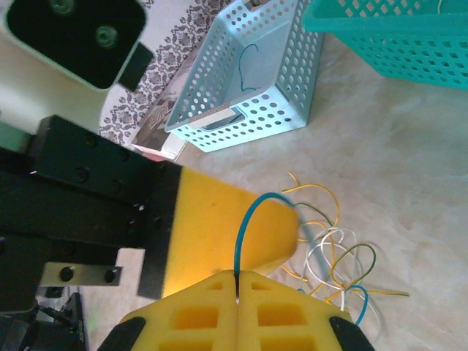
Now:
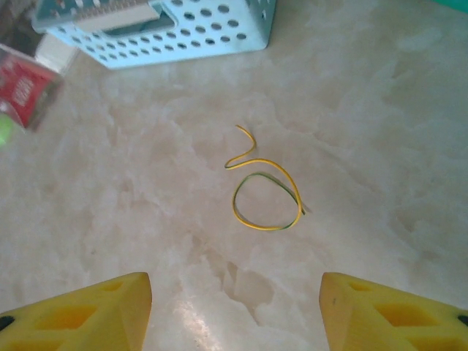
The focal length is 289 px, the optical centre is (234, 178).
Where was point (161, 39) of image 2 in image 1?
[237, 128]
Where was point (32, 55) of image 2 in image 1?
[159, 150]
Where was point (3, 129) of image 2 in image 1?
hidden
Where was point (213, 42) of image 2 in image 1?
[271, 126]
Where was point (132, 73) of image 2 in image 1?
[220, 153]
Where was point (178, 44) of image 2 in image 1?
[248, 130]
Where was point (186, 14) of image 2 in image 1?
[251, 111]
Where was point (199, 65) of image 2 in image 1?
[263, 142]
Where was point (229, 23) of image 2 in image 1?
[278, 112]
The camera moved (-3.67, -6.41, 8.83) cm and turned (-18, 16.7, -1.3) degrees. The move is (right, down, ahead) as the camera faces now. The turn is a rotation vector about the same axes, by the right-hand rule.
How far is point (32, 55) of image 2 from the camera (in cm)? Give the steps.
Match in image 1: (159, 150)
Lens distortion: small
With the camera's turn undone = (159, 150) rotated by (18, -16.7, 1.3) degrees = (47, 37)
Shift in y = 37 - 55 = -18 px
Pixels from centre = 37 - 178 = -141 px
Depth = (focal length * move down - pixels from centre * move ahead) / shift = (289 * (-6.41) - (-141) * 8.83) / (-18) = (-1852.49 - (-1245.03)) / (-18) = -607.46 / (-18) = 33.7 cm
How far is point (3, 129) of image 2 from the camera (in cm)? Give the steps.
Match in image 1: hidden, so can't triangulate
Estimated depth ≈ 38.6 cm
